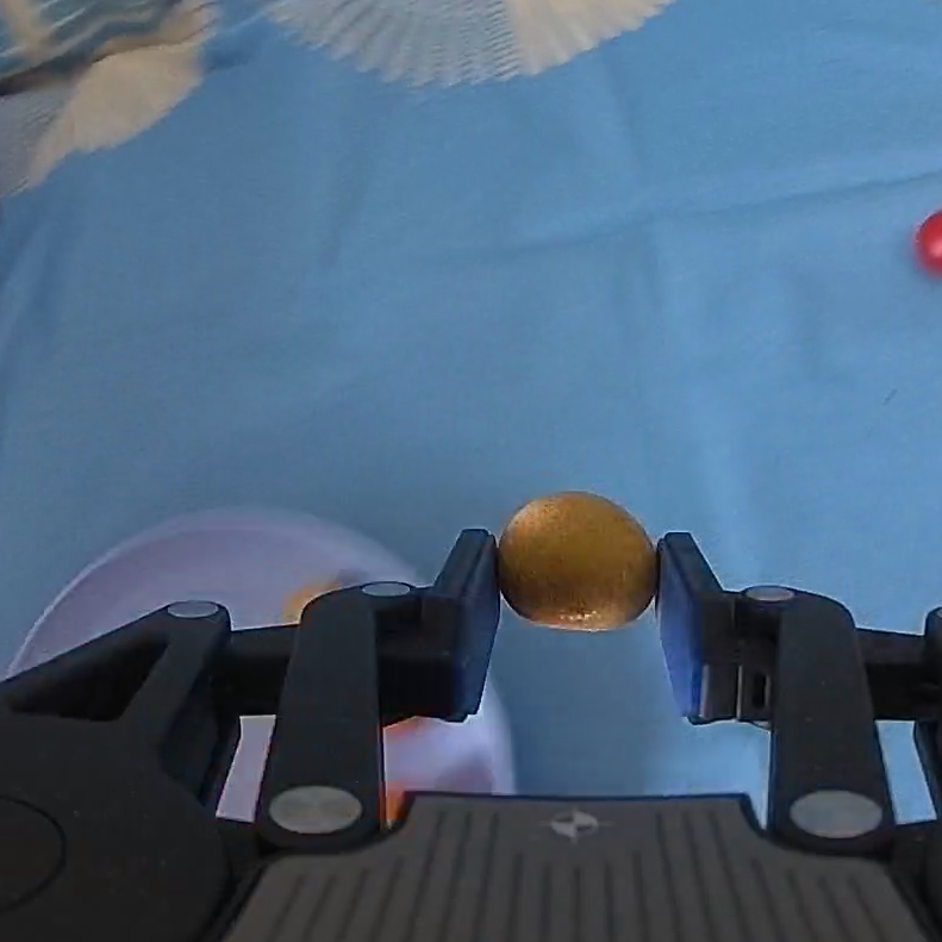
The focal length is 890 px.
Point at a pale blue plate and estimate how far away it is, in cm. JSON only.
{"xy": [131, 592], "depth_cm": 29.1}
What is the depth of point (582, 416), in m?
0.336
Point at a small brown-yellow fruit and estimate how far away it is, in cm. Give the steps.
Position in the image: (578, 559)
Endpoints: (577, 492), (577, 630)
Apparent size = 630 - 492 = 138 px
True size ≈ 2.2 cm
Distance from the camera = focal length * true size / apparent size = 890 * 2.2 / 138 = 14.2 cm
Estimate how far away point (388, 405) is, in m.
0.346
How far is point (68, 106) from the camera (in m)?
0.461
